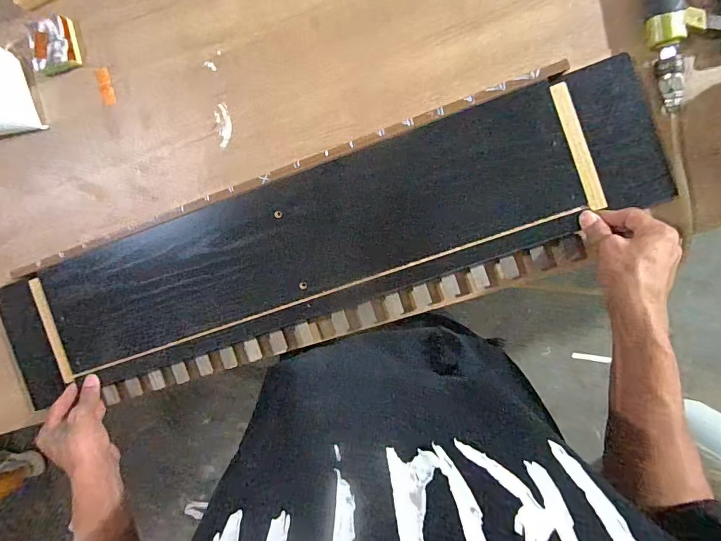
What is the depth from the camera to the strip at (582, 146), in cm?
46.4
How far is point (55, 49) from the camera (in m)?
0.553
